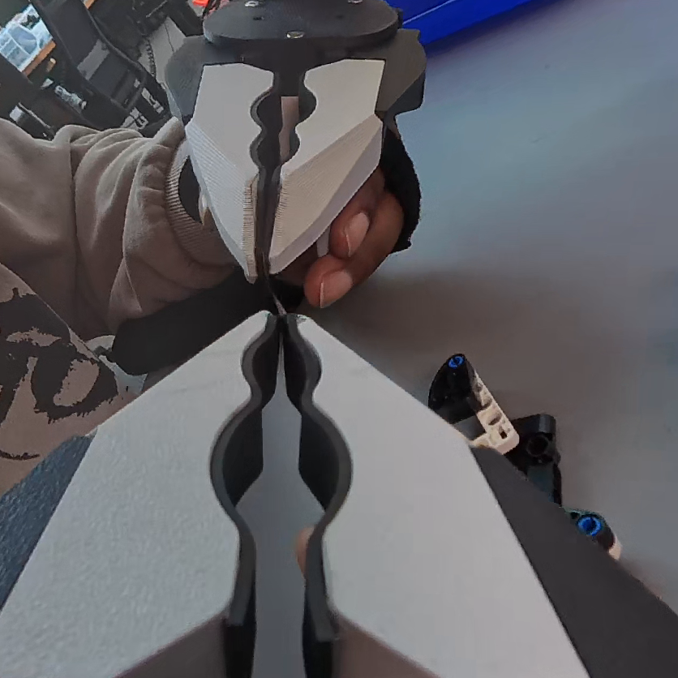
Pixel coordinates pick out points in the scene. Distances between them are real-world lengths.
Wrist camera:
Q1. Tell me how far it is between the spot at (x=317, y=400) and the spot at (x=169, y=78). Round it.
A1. 17 cm

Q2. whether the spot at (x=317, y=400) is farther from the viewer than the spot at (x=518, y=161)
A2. Nope

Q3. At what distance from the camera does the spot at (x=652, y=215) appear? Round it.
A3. 24 cm

